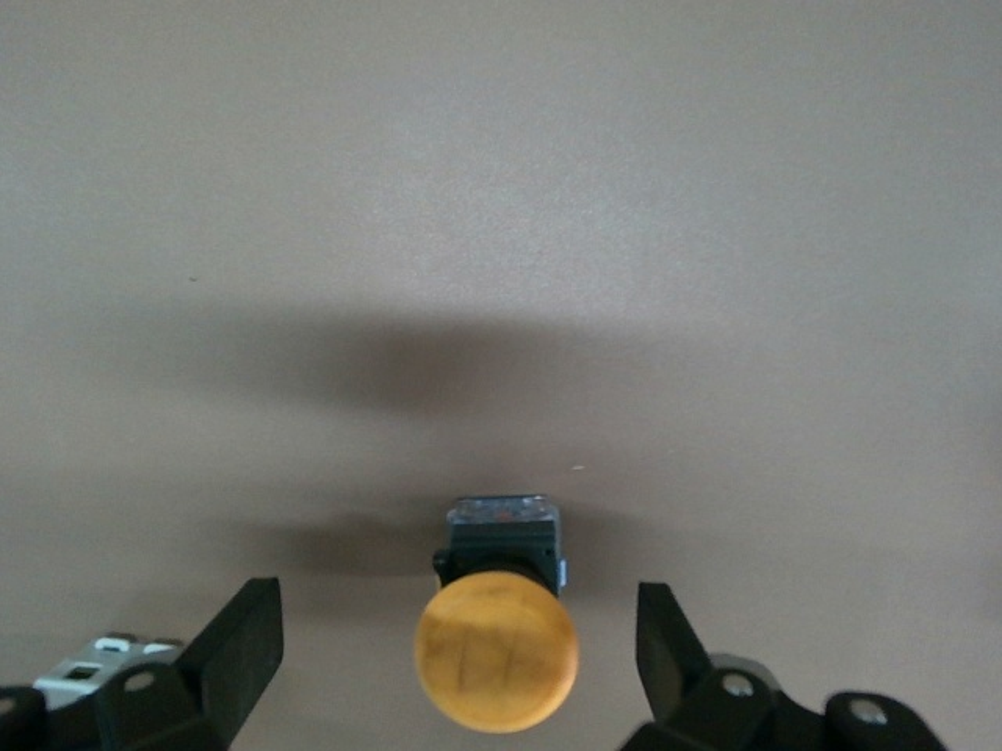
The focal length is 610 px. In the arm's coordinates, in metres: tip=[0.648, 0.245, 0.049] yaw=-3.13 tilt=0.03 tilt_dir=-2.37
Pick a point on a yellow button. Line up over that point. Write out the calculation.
Yellow button: at (493, 650)
Going straight down, the gripper lands at: (465, 598)
Gap right in the picture ~ 0.007 m
Gap up in the picture ~ 0.000 m
Picture right, in the arm's axes = (cos(yaw), sin(yaw)) = (cos(-3.13), sin(-3.13)) = (-1.000, -0.012)
Picture up, in the arm's axes = (-sin(yaw), cos(yaw)) = (0.012, -1.000)
Move = gap right * picture right + gap up * picture up = 0.007 * (-1.000, -0.012) + 0.000 * (0.012, -1.000) = (-0.007, 0.000) m
Target = tip + move = (0.648, 0.245) + (-0.007, 0.000) = (0.641, 0.245) m
Distance to move = sqrt((-0.007)**2 + 0.000**2) = 0.007 m
Lined up before moving (within 0.02 m)? 0.007 < 0.02, so yes
